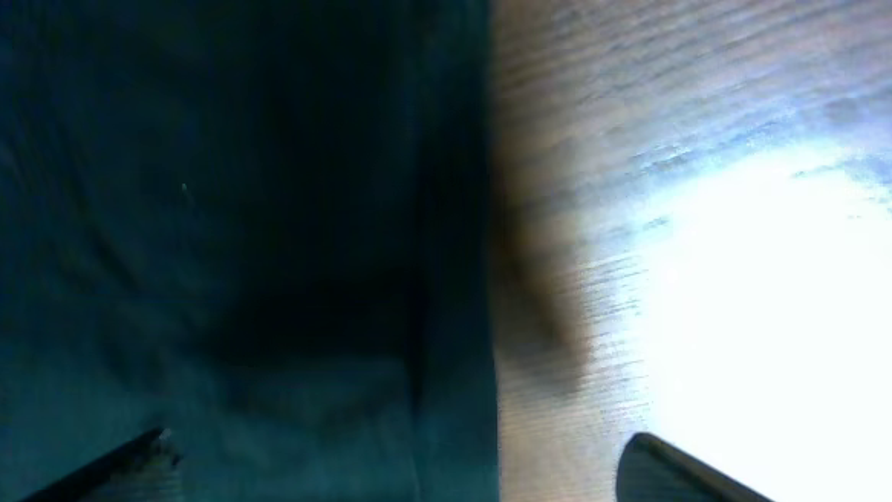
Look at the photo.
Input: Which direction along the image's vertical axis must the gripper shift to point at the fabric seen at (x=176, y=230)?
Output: up
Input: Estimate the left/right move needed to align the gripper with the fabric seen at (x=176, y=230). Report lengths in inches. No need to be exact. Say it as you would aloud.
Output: two inches to the left
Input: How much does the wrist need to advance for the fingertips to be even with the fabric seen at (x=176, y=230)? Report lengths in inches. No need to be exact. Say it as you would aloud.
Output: one inch
